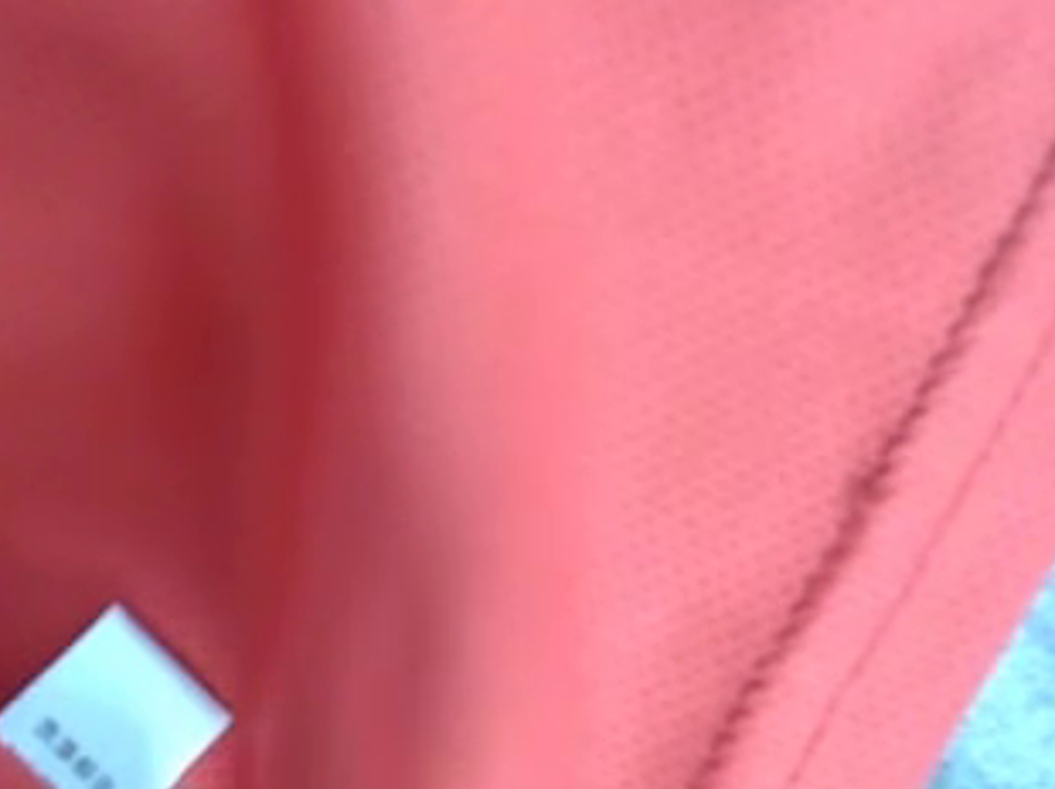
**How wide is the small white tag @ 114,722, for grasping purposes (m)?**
approx. 0.014 m

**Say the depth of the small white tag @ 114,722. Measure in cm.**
approx. 12.8 cm

